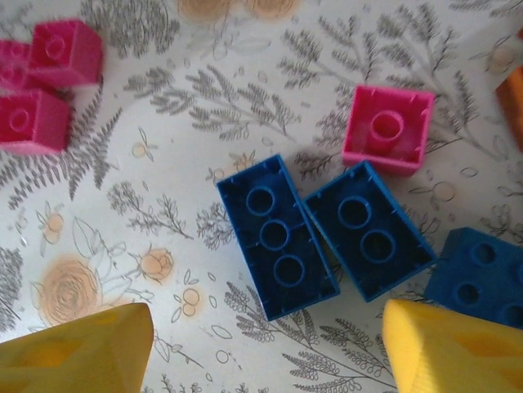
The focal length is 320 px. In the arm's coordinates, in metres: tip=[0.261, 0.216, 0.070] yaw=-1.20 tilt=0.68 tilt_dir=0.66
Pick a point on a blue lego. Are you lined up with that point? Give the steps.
Blue lego: pixel (291, 273)
Going straight down, the gripper lands at: (289, 302)
Offset right in the image ≈ 0.001 m
Offset up in the image ≈ 0.011 m
Image right, in the arm's axes = (cos(yaw), sin(yaw)) = (cos(-1.20), sin(-1.20)) = (0.362, -0.932)
Image up, in the arm's axes = (-sin(yaw), cos(yaw)) = (0.932, 0.362)
Move = offset right · image right + offset up · image up = 0.001 · (0.362, -0.932) + 0.011 · (0.932, 0.362) = (0.011, 0.003) m
Goal = tip + move = (0.261, 0.216) + (0.011, 0.003) = (0.272, 0.219) m
Distance to move = √(0.011² + 0.003²) = 0.011 m
Lined up (within 0.02 m)? 0.011 < 0.02, so yes
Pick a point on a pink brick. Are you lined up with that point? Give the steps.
Pink brick: pixel (389, 120)
Going straight down, the gripper lands at: (289, 302)
Offset right in the image ≈ 0.046 m
Offset up in the image ≈ 0.073 m
Image right, in the arm's axes = (cos(yaw), sin(yaw)) = (cos(-1.20), sin(-1.20)) = (0.362, -0.932)
Image up, in the arm's axes = (-sin(yaw), cos(yaw)) = (0.932, 0.362)
Move = offset right · image right + offset up · image up = 0.046 · (0.362, -0.932) + 0.073 · (0.932, 0.362) = (0.085, -0.016) m
Goal = tip + move = (0.261, 0.216) + (0.085, -0.016) = (0.346, 0.200) m
Distance to move = √(0.085² + (-0.016)²) = 0.086 m
Lined up (within 0.02 m)? 0.086 ≥ 0.02, so no
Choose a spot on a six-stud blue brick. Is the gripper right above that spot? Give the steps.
Six-stud blue brick: pixel (476, 280)
Going straight down, the gripper lands at: (289, 302)
Offset right in the image ≈ 0.070 m
Offset up in the image ≈ 0.008 m
Image right, in the arm's axes = (cos(yaw), sin(yaw)) = (cos(-1.20), sin(-1.20)) = (0.362, -0.932)
Image up, in the arm's axes = (-sin(yaw), cos(yaw)) = (0.932, 0.362)
Move = offset right · image right + offset up · image up = 0.070 · (0.362, -0.932) + 0.008 · (0.932, 0.362) = (0.033, -0.062) m
Goal = tip + move = (0.261, 0.216) + (0.033, -0.062) = (0.294, 0.154) m
Distance to move = √(0.033² + (-0.062)²) = 0.070 m
Lined up (within 0.02 m)? 0.070 ≥ 0.02, so no
